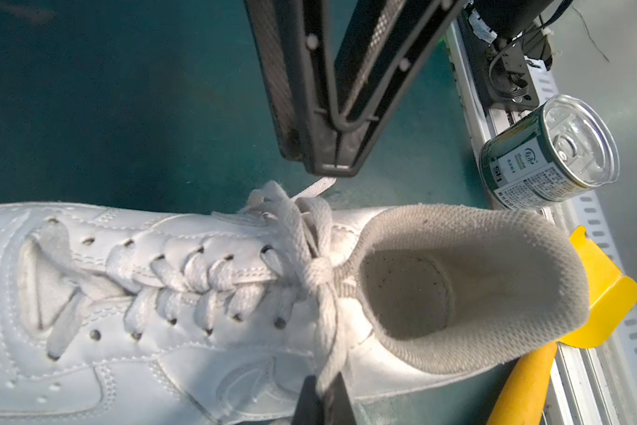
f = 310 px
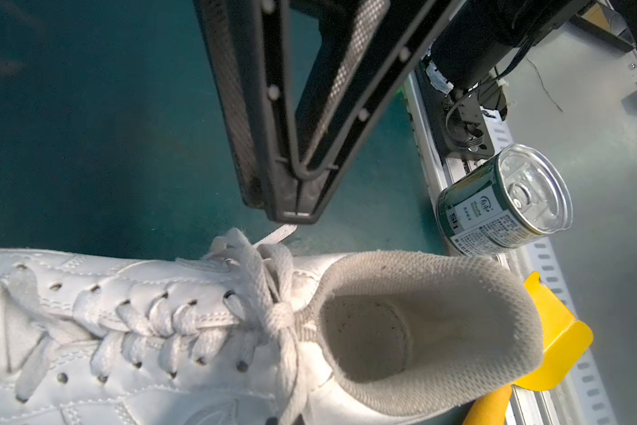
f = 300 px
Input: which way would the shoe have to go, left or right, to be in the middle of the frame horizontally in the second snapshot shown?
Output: right
